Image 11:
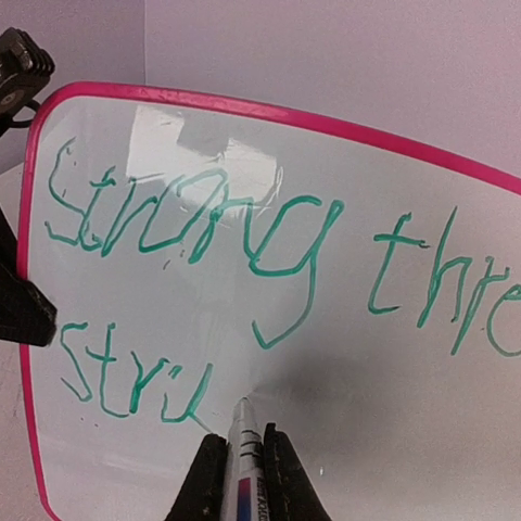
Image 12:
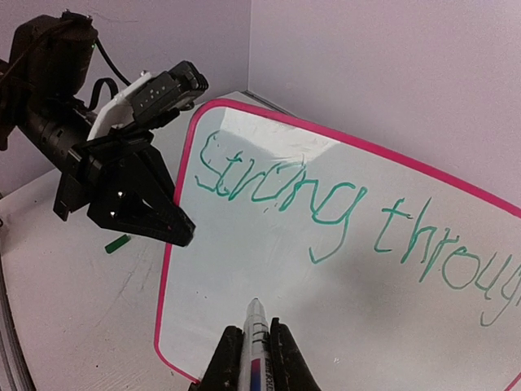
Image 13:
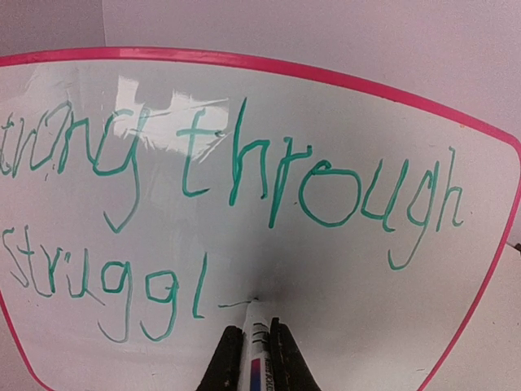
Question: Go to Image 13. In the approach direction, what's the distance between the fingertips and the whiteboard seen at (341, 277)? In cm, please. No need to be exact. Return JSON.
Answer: {"answer_cm": 4}

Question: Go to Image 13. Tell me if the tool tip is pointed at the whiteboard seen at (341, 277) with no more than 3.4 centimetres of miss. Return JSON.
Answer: {"answer": false}

